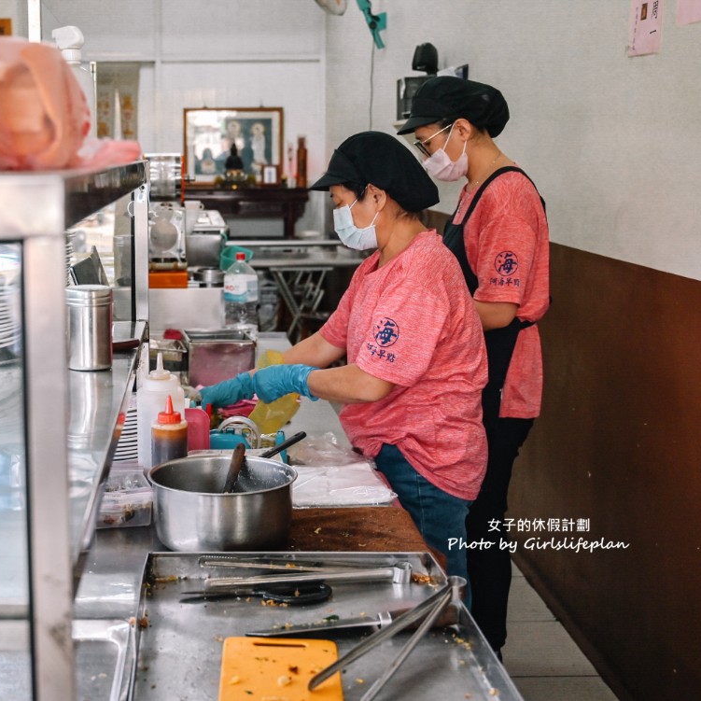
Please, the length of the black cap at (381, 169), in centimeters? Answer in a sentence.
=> Tip to tip, the black cap at (381, 169) measures about 23.3 cm.
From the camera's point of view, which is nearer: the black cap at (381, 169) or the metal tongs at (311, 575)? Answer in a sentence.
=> Between the black cap at (381, 169) and the metal tongs at (311, 575), the lens is nearest to the metal tongs.
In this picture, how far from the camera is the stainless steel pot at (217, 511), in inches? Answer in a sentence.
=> In camera coordinates, the stainless steel pot at (217, 511) has a depth of 97.6 in.
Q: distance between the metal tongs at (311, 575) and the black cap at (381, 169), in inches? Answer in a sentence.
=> Going straight from the metal tongs at (311, 575) to the black cap at (381, 169) covers 41.8 in.
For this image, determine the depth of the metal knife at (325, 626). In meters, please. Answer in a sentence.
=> The camera is separated from the metal knife at (325, 626) by 2.216 m.
